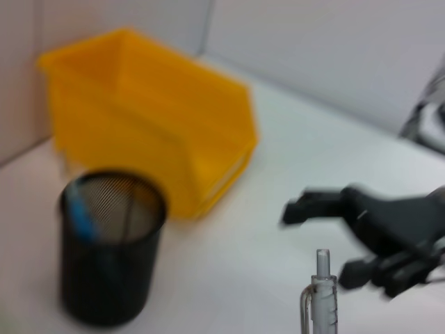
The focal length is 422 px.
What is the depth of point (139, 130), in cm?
40.9
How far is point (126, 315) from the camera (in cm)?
35.6
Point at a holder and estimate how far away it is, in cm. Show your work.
Pixel: (112, 255)
Opposite edges: (61, 250), (157, 248)
Size in pixels = sqrt((157 - 61)^2 + (250 - 248)^2) = 96 px
Physical size: about 7.1 cm
Distance from the camera = focal length * physical size / size in pixels = 422 * 7.1 / 96 = 31.2 cm
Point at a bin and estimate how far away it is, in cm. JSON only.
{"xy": [151, 141], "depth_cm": 40.8}
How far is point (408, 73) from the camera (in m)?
0.691
